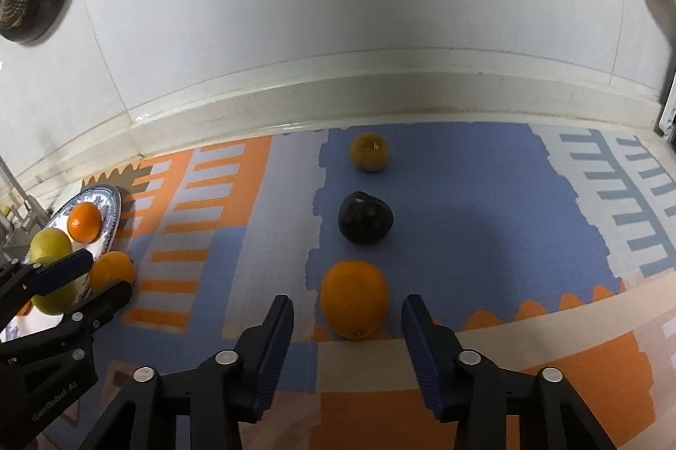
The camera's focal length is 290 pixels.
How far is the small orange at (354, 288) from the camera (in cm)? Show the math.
True size ≈ 3.4 cm
Edges: (354, 261), (354, 339)
Apparent size = 339 − 261 = 78 px
Depth = focal length × true size ÷ apparent size = 290 × 3.4 ÷ 78 = 12.6 cm
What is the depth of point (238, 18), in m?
0.20
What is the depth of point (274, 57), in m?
0.23
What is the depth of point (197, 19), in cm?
19.4
